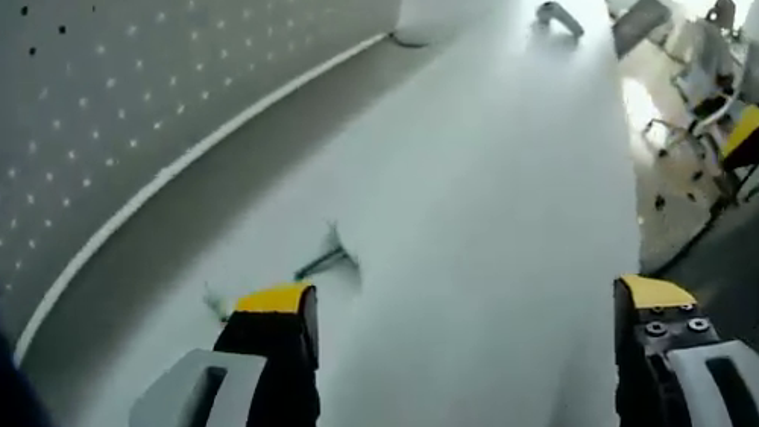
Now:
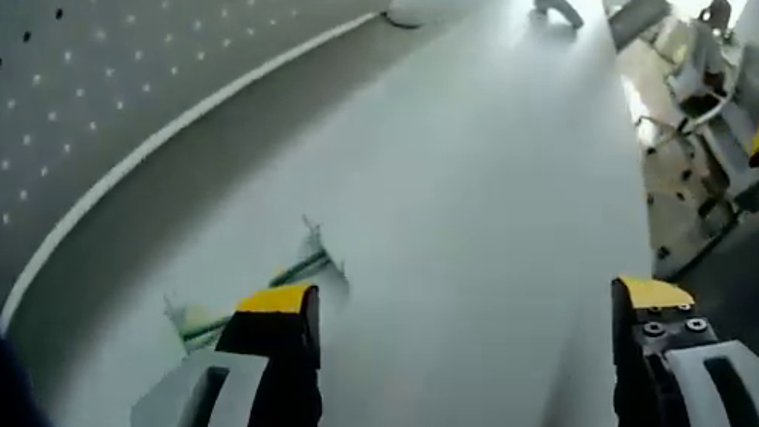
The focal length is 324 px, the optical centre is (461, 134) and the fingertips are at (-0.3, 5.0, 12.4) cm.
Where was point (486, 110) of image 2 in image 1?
[488, 121]
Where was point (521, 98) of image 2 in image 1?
[521, 108]
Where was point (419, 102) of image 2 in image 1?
[426, 117]
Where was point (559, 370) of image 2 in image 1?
[562, 370]
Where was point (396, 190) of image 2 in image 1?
[405, 195]
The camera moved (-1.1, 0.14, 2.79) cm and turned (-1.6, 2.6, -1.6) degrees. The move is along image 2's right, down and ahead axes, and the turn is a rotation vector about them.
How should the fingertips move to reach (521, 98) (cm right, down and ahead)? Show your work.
Same point in image 1: (521, 108)
Lens distortion: small
Without the rotation = (521, 108) rotated by (1.6, -2.6, 1.6) degrees = (507, 101)
Parallax in x = 507 - 521 = -14 px
Pixels from centre = 507 - 461 = 46 px
Depth = (focal length · move right - pixels from centre · move ahead) / parallax = (324 · (-1.1) - 46 · 2.79) / (-14) = (-356.4 - 128.34) / (-14) = -484.74 / (-14) = 34.6 cm
Right of the camera ≈ 6.5 cm
Down from the camera ≈ -4.0 cm
Offset = (right, down, depth) - fingertips = (6.5, -4.0, 34.6) - (-0.3, 5.0, 12.4) = (6.8, -9.0, 22.2) cm
Is that point where the fingertips would close? no
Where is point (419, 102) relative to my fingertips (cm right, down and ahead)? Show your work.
Same point in image 1: (426, 117)
Lens distortion: small
Without the rotation = (426, 117) rotated by (1.6, -2.6, 1.6) degrees = (412, 107)
Parallax in x = 412 - 419 = -7 px, too small to triangulate
Estimated depth ≈ 29.1 cm
Right of the camera = (x - centre x) · depth / focal length = (419 - 461) · 29.1 / 324 = -3.8 cm
Down from the camera = (y - centre y) · depth / focal length = (102 - 134) · 29.1 / 324 = -2.9 cm
Offset = (right, down, depth) - fingertips = (-3.8, -2.9, 29.1) - (-0.3, 5.0, 12.4) = (-3.5, -7.9, 16.7) cm
Is that point where the fingertips would close? no
